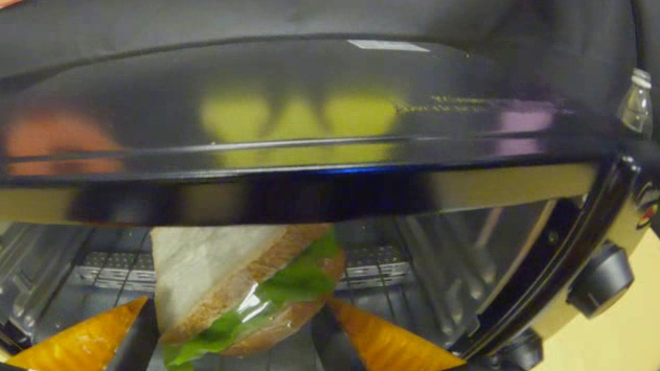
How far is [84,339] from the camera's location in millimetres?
90

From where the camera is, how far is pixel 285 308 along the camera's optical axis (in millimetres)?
144

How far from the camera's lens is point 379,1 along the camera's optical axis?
45.0 cm

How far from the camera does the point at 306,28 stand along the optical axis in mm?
461

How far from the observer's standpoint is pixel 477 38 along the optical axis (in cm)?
49.7

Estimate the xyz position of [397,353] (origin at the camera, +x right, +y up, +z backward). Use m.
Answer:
(0.030, -0.071, -0.113)

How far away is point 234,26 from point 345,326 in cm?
47.7

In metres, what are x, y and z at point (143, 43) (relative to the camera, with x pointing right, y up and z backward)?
(-0.271, 0.252, -0.416)

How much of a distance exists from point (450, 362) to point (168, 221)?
115 millimetres

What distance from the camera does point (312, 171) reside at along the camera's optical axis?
8.4cm

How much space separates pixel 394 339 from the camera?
123 mm

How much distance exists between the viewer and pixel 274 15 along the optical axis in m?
0.44

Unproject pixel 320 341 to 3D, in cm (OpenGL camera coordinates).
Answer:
(0.0, -8.1, -14.2)

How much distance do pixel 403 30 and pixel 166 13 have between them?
0.37 m

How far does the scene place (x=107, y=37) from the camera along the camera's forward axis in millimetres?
396

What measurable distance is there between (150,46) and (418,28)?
16.84 inches
